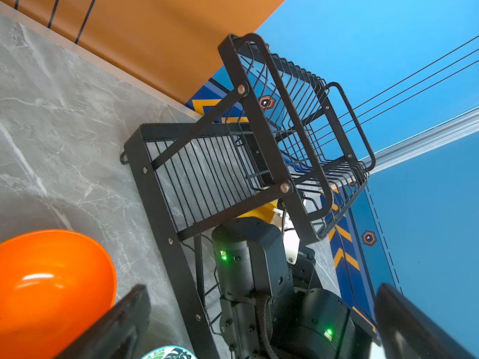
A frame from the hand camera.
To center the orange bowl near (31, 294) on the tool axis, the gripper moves 22.8cm left and 12.0cm down.
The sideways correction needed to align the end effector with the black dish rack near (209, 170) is 11.5cm left.
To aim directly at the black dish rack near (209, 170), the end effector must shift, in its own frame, down.
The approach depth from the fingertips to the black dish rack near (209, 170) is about 35.8cm.
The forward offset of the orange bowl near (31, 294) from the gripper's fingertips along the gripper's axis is 8.7cm.
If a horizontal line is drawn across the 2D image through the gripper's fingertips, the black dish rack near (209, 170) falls above it.
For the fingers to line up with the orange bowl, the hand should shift 22.8cm left.
